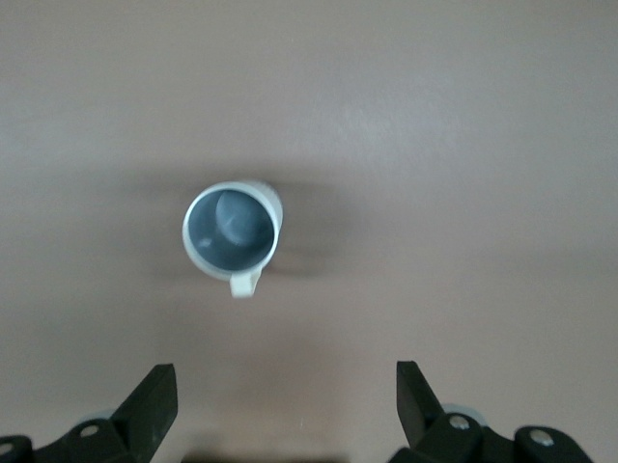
What's the depth of the point at [107, 23] in this frame? Answer: about 0.377 meters
how far is it the point at [19, 366] to the point at [376, 327] Answer: about 0.440 meters
How far away does the cup at [233, 232] sit from the point where this was shot? Answer: about 0.421 meters
